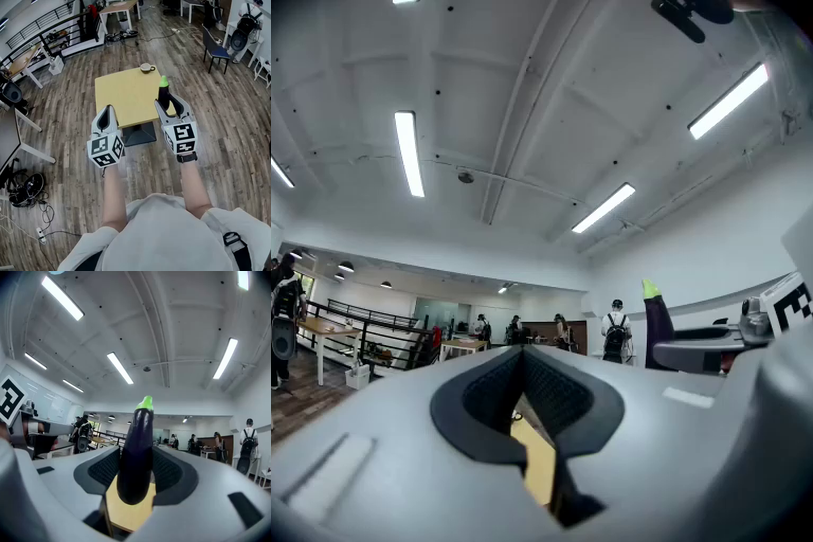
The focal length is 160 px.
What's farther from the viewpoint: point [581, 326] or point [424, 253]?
Point [581, 326], it's more distant.
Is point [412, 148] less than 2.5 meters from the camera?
yes
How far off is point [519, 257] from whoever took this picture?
It's about 3.70 meters away.
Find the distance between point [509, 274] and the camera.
Maybe 3.45 meters.
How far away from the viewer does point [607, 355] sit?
It's roughly 2.43 meters from the lens.
